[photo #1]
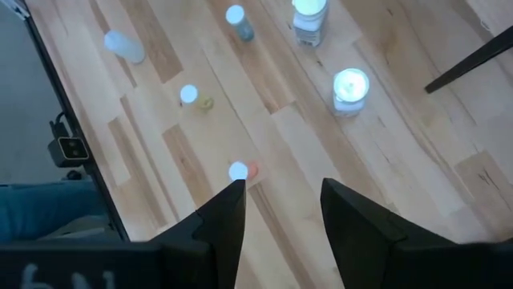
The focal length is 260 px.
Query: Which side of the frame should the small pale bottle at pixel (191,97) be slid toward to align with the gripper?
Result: right
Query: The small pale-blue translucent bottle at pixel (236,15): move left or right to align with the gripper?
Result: right
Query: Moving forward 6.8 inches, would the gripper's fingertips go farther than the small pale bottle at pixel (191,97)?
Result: no
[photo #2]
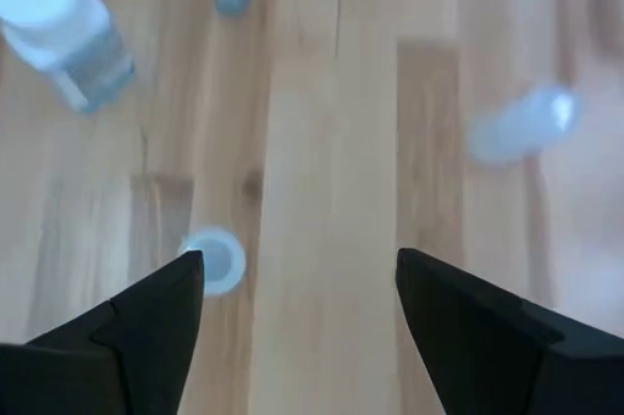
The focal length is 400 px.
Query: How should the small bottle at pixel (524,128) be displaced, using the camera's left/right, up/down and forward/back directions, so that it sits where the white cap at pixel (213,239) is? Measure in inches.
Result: 7.0 to the left, 2.6 down, 1.1 forward
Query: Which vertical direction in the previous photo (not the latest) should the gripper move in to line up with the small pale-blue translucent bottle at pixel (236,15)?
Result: up
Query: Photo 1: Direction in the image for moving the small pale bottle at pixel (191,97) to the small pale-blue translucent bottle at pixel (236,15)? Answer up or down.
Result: up
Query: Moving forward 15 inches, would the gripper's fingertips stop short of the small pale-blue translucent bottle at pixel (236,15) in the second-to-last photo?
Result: no
